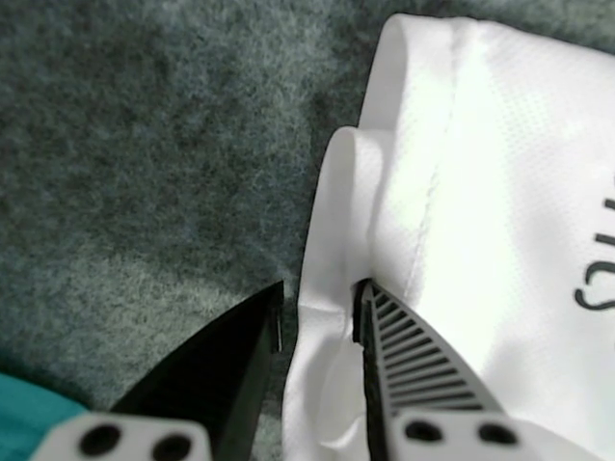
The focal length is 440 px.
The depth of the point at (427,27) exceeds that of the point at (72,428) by 3.8 cm.
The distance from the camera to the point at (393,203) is 12.1 cm.
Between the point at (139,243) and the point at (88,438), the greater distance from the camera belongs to the point at (139,243).
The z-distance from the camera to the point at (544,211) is 12.5 cm.
